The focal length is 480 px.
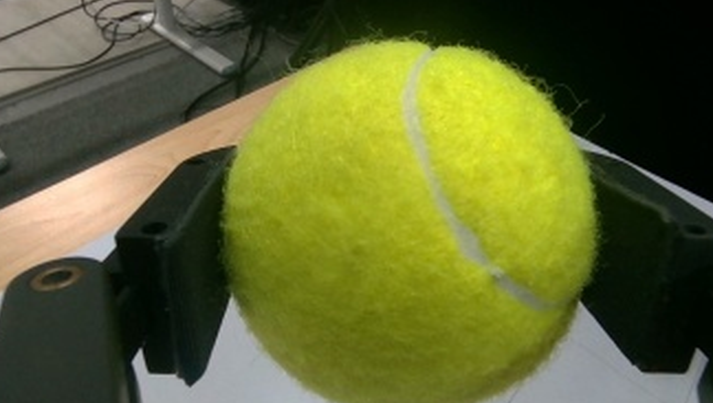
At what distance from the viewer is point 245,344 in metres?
0.31

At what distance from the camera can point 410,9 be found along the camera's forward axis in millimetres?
1466

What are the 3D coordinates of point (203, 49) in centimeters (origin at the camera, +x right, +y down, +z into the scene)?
(-57.5, -57.2, 183.7)

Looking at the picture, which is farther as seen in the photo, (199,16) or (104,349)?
(199,16)

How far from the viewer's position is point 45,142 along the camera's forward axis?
1.44m

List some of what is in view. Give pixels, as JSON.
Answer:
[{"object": "ball", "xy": [408, 223]}]

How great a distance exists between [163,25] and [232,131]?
1.62 metres

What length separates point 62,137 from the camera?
4.800 ft

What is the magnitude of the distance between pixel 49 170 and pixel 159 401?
52.10 inches

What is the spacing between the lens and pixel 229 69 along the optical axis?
5.761ft

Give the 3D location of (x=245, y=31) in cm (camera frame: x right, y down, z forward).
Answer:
(-46.3, -70.8, 203.9)

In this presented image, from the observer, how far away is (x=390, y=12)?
4.937ft

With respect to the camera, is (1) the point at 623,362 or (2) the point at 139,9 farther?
(2) the point at 139,9

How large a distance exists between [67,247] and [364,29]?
1367 millimetres

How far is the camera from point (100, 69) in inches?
68.75

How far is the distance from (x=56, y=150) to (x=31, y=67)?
50.4 cm

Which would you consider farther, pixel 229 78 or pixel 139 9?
pixel 139 9

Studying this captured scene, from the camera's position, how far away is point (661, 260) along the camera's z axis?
7.4 cm
